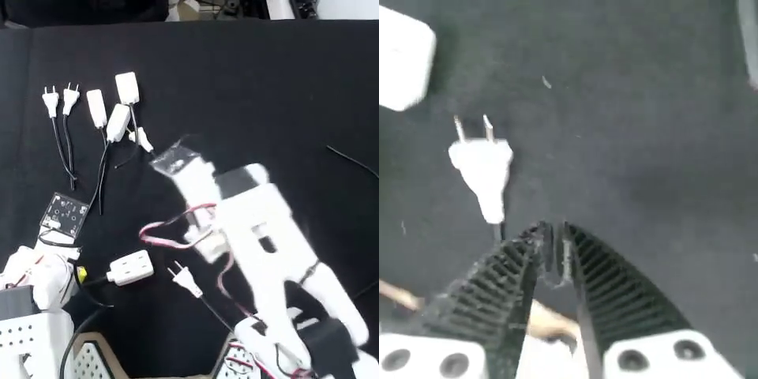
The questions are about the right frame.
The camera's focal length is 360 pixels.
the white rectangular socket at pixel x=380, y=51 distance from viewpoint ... 14.8 cm
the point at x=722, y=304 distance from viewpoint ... 21.2 cm
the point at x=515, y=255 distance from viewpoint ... 11.3 cm
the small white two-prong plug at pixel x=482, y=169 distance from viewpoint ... 17.4 cm
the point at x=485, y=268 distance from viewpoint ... 10.5 cm
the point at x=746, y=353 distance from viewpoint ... 23.4 cm
